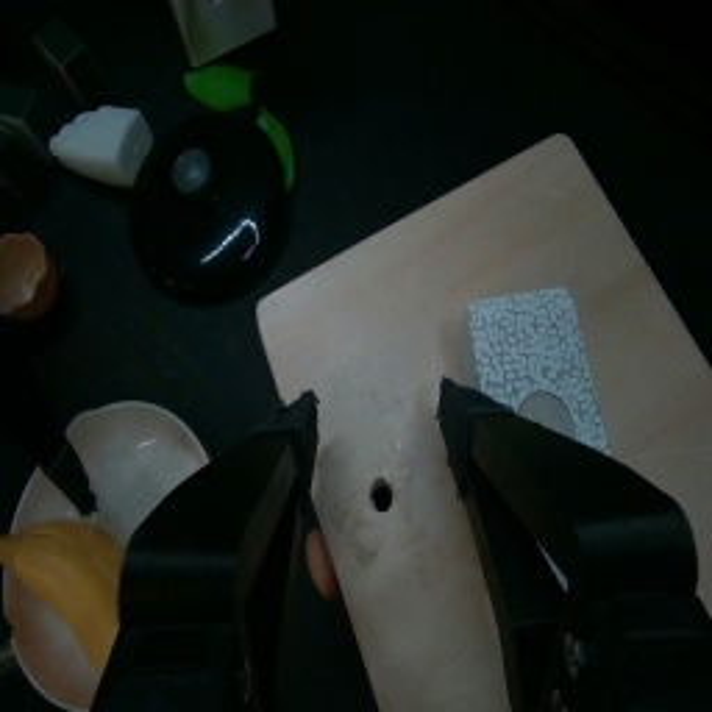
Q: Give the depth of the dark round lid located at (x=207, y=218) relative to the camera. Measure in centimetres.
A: 29.2 centimetres
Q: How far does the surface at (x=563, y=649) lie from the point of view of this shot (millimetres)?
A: 80 millimetres
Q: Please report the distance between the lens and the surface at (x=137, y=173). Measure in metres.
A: 0.314 metres
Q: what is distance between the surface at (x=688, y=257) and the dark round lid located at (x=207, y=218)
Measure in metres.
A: 0.321 metres
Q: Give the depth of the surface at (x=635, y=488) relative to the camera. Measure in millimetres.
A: 78 millimetres
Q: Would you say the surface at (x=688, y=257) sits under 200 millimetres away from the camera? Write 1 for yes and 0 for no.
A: 0
